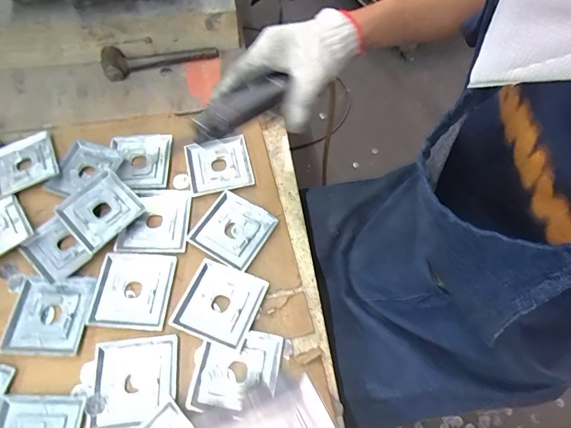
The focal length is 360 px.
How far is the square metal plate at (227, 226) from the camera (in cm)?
47.8
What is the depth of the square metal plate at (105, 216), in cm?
48.0
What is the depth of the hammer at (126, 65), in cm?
61.7
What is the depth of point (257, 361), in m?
0.397
